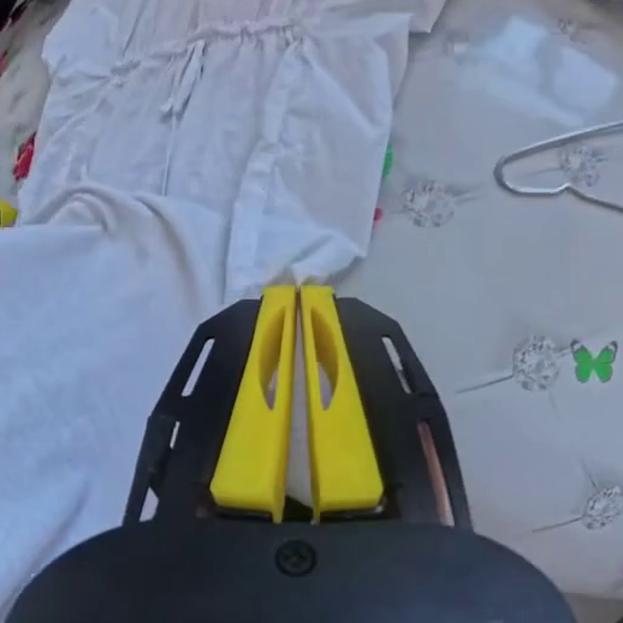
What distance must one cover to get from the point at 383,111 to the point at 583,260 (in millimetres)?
195

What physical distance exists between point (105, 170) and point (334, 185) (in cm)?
28.1

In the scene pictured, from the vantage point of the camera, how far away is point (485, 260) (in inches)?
8.84

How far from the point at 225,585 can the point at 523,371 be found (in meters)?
0.238

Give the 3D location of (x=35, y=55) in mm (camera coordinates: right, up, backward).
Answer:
(-582, 547, -435)

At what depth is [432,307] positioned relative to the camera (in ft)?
0.761

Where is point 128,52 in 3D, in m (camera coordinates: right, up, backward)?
(-0.252, 0.364, -0.343)

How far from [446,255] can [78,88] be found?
0.547 m

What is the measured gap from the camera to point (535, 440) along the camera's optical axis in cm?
20.7

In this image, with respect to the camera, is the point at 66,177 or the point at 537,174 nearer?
the point at 537,174

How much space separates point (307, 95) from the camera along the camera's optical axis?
0.259m

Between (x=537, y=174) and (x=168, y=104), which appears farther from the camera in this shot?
(x=168, y=104)

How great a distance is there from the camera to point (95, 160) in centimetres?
33.5

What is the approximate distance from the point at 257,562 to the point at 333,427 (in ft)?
0.113

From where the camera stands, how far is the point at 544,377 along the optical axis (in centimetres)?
21.0

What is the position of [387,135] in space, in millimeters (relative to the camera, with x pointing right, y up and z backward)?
(62, 138, -242)

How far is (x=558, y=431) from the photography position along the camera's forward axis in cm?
20.3

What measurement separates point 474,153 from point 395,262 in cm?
10.9

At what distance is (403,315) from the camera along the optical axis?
0.775 ft

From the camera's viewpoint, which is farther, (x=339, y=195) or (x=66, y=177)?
(x=66, y=177)

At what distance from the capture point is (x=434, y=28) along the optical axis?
0.238 meters
